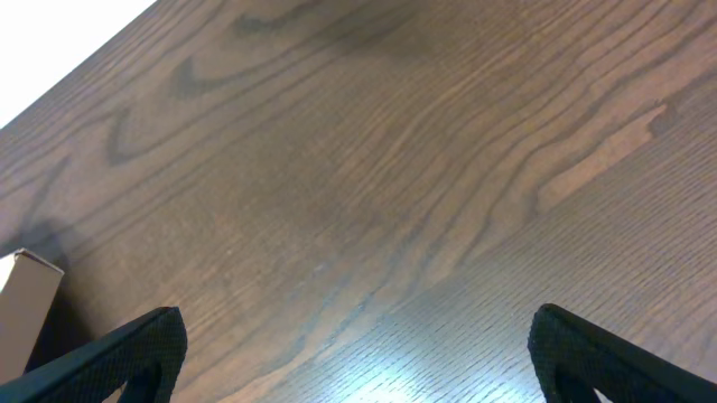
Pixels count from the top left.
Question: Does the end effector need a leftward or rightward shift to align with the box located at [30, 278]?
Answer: left

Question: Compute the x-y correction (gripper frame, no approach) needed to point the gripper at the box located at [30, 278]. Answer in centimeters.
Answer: left 27.4 centimeters / down 11.4 centimeters

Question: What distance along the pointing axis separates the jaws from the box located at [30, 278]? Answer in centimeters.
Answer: approx. 17.4 centimeters

